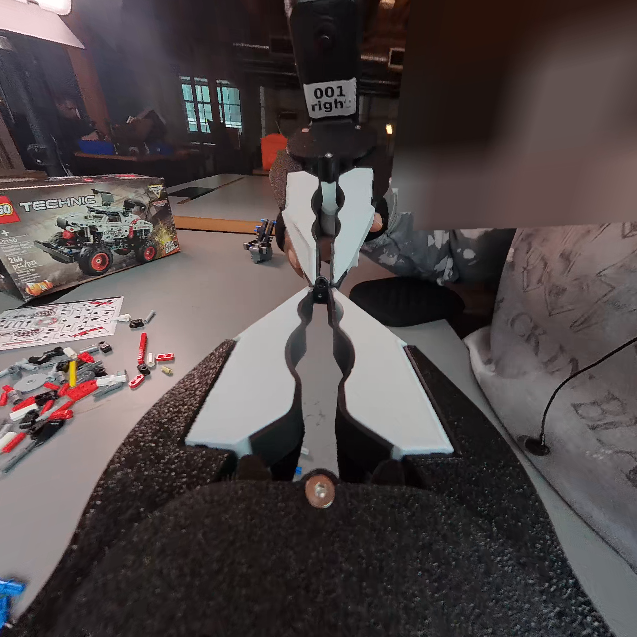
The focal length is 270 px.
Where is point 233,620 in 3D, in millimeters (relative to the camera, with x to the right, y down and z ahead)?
(-12, 43, 38)

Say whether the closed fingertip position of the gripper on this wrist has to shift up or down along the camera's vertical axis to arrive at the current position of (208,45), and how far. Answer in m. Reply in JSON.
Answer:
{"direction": "up", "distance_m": 3.928}

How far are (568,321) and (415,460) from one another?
261mm

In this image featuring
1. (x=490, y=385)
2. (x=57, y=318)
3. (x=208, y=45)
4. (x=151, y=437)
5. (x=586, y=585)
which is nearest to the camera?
(x=151, y=437)

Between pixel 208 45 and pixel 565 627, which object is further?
pixel 208 45

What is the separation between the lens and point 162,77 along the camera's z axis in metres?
3.609

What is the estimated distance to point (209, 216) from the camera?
71.5 cm

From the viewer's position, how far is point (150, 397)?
257 mm

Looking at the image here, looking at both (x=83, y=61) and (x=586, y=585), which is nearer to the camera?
(x=586, y=585)

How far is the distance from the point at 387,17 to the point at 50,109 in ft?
16.650

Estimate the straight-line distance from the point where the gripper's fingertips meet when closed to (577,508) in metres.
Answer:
0.246

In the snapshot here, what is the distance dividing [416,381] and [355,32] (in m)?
0.212

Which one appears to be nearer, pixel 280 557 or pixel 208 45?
pixel 280 557

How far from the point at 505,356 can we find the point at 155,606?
0.338 meters

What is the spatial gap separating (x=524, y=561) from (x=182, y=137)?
520.5 centimetres

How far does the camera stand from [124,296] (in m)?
0.409

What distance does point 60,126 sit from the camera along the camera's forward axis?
252.8 cm

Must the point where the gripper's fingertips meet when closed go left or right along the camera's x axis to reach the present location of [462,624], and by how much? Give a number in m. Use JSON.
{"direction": "right", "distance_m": 0.020}

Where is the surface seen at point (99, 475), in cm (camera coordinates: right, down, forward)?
(-16.1, 11.5, 19.6)

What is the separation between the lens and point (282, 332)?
10.1 cm

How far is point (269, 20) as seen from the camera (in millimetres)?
3945

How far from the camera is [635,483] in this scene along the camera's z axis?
168 mm

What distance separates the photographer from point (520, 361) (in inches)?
10.60

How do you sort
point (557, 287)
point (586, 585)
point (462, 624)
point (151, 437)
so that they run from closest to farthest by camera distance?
point (462, 624) < point (151, 437) < point (586, 585) < point (557, 287)

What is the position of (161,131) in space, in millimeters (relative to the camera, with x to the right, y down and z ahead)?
(-1776, -2105, 3014)

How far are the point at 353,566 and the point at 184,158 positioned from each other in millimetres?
4379

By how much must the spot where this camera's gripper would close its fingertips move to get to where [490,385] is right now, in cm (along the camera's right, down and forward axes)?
(17.9, 8.4, 12.5)
